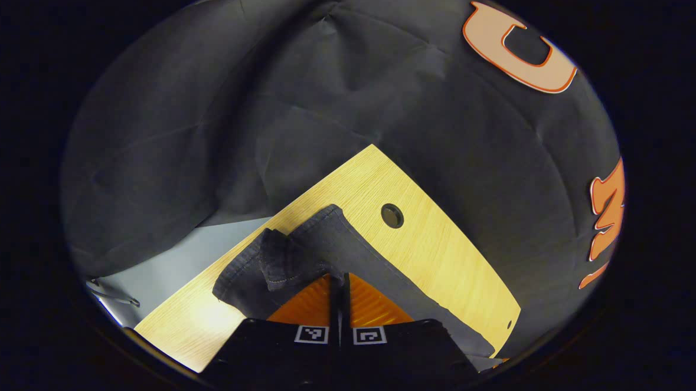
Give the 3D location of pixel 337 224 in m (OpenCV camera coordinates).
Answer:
(-0.017, 0.053, 0.295)

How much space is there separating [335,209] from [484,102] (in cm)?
38.1

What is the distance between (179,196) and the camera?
1.435 ft

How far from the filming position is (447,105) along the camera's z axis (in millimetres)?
319

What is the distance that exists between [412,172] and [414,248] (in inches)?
9.13

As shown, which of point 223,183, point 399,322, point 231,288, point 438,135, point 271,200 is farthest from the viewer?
point 271,200

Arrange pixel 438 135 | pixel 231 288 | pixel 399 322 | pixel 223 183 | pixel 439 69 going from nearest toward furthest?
pixel 399 322 < pixel 231 288 < pixel 439 69 < pixel 438 135 < pixel 223 183

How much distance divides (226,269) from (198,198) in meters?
0.555

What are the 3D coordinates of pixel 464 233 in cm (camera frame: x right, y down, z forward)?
(34.8, 12.7, 47.8)

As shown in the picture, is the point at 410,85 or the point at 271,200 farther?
the point at 271,200

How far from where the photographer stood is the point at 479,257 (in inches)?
17.48

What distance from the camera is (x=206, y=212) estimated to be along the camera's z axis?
67.0cm

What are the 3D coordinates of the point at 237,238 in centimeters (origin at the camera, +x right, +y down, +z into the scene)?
(-54.6, 24.3, 79.7)

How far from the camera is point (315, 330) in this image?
0.220ft

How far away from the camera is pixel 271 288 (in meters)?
0.188

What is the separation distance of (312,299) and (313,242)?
0.540 ft

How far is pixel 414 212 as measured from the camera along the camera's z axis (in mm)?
407

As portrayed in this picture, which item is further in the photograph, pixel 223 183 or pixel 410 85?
pixel 223 183

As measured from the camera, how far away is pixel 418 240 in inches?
14.46

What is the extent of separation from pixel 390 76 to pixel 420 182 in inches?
12.43

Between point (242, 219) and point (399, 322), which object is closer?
point (399, 322)

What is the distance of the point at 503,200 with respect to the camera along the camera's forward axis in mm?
338

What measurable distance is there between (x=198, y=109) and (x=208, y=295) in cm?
42.8
